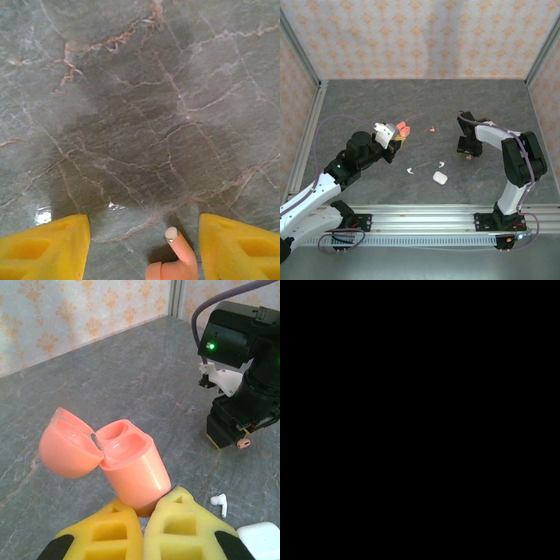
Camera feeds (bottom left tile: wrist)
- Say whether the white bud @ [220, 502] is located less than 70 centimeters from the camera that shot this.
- yep
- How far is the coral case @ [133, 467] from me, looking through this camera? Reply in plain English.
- That's 7.3 centimeters.
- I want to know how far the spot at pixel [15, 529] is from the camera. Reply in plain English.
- That's 30.0 centimeters.
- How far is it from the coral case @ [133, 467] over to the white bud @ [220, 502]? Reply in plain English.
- ~29.6 centimeters
